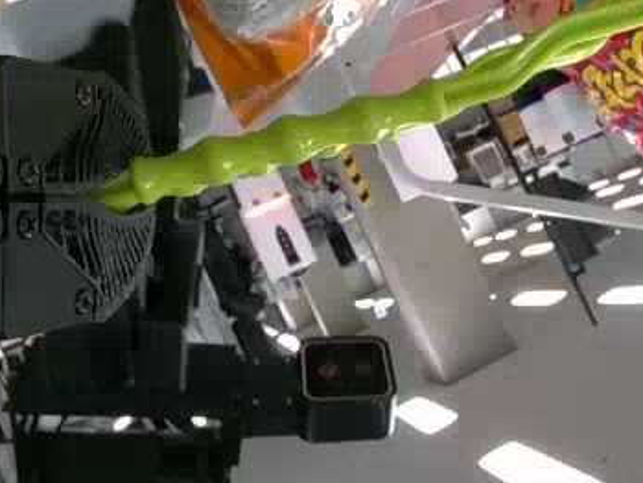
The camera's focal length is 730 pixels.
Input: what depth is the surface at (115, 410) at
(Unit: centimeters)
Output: 32.3 cm
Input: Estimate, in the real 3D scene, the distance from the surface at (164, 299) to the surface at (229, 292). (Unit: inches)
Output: 98.6 in
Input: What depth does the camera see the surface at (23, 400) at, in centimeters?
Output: 32.8 cm
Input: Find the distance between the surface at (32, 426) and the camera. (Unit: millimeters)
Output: 349 mm
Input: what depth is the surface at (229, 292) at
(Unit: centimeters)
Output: 277.9 cm
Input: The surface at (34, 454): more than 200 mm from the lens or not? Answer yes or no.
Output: yes
